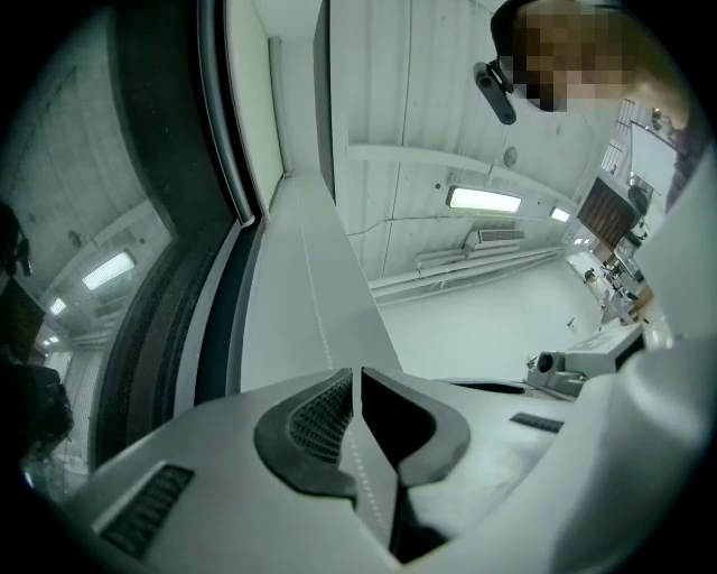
Input: I'm trying to tell which is farther from the camera, pixel (320, 178) or pixel (357, 132).
Output: Pixel (357, 132) sits farther back.
Input: Which is the more faraway one, pixel (248, 237) or pixel (413, 142)?
Output: Pixel (413, 142), it's more distant.
Input: the depth at pixel (368, 318)? No need to be exact.
Output: I'd estimate 27 cm.
